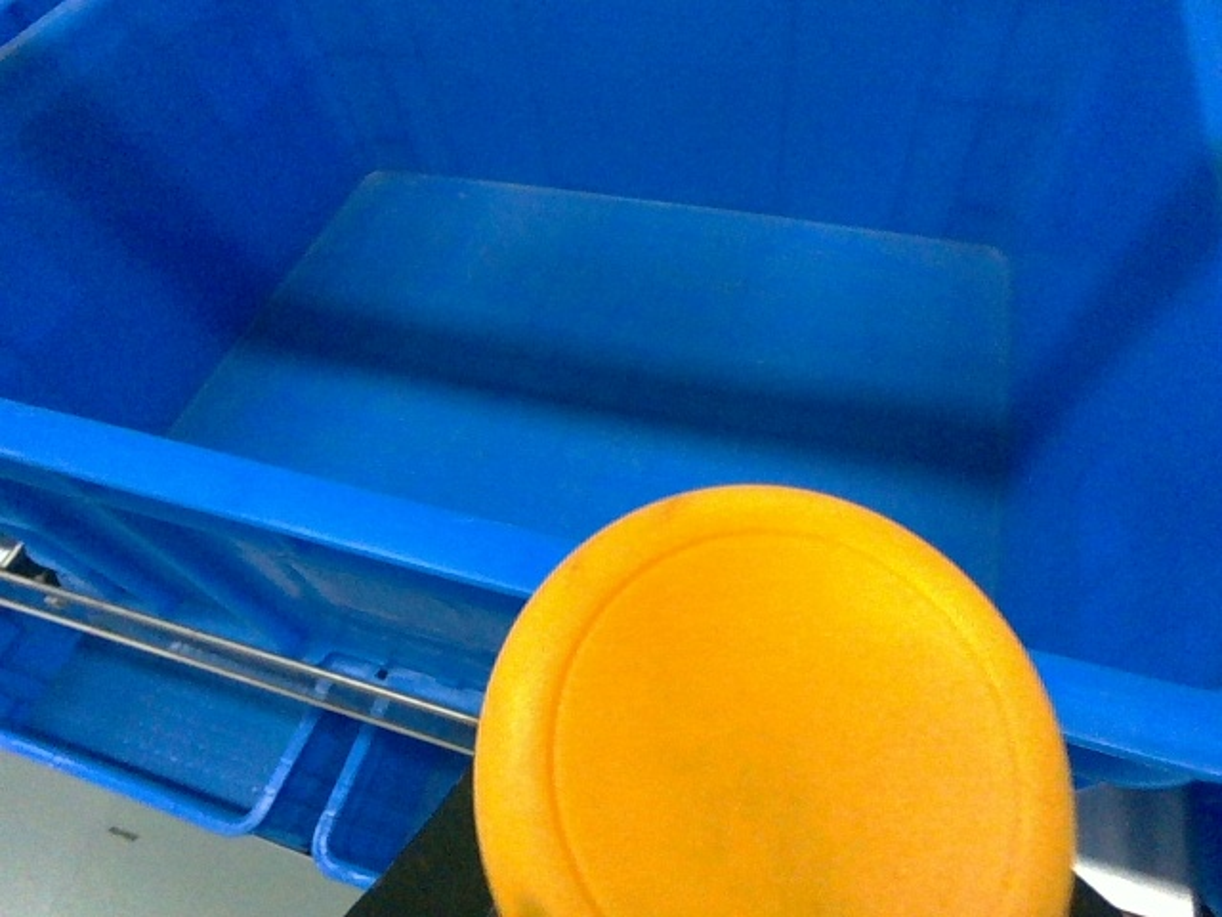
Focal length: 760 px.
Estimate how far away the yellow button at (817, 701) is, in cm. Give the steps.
Physical size ≈ 5.2 cm
Edge pixels: (485, 701), (1049, 701)
Size in pixels = 1049 - 485 = 564 px
Depth = focal length * physical size / size in pixels = 760 * 5.2 / 564 = 7.0 cm
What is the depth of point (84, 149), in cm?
32.5
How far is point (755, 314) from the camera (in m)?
0.414
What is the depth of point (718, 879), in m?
0.064
